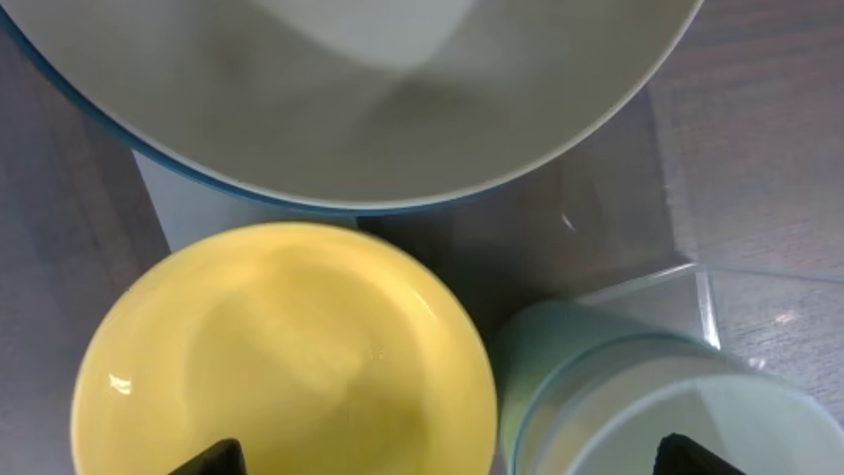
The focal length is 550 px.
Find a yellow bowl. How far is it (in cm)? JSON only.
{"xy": [288, 341], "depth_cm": 19.1}
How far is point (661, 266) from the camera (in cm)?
25.0
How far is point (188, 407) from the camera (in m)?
0.18
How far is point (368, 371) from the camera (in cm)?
19.5
